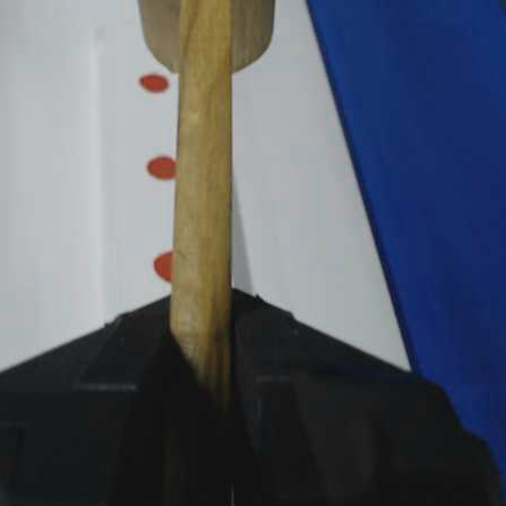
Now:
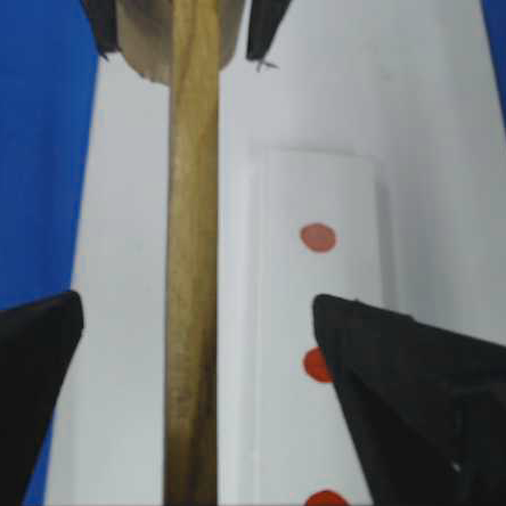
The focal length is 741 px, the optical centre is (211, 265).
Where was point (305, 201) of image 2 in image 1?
[143, 59]
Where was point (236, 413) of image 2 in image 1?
[97, 217]
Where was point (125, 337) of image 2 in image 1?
[1, 175]
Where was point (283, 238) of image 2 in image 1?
[125, 85]
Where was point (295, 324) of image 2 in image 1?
[139, 142]
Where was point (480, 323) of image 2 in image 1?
[294, 147]
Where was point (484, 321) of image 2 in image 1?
[298, 146]
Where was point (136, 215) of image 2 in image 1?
[5, 90]
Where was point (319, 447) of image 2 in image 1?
[163, 224]
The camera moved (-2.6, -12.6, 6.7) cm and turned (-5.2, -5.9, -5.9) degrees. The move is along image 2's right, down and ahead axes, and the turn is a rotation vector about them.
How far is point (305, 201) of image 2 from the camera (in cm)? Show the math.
Match in image 1: (143, 59)
Lens distortion: small
With the camera's turn undone = (143, 59) rotated by (5.2, 5.9, 5.9) degrees = (244, -17)
Shift in y = -17 - 201 = -218 px
Pixels from centre = -17 - 265 = -282 px
Depth = (focal length × move down - pixels from centre × move ahead) / shift = (741 × (-12.6) - (-282) × 6.7) / (-218) = (-9336.6 - (-1889.4)) / (-218) = -7447.2 / (-218) = 34.2 cm
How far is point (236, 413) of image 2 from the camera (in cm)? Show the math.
Match in image 1: (97, 217)
Lens distortion: small
With the camera's turn undone = (97, 217) rotated by (5.2, 5.9, 5.9) degrees = (182, 142)
Shift in y = 142 - 413 = -271 px
Pixels from centre = 142 - 265 = -123 px
Depth = (focal length × move down - pixels from centre × move ahead) / shift = (741 × (-12.6) - (-123) × 6.7) / (-271) = (-9336.6 - (-824.1)) / (-271) = -8512.5 / (-271) = 31.4 cm
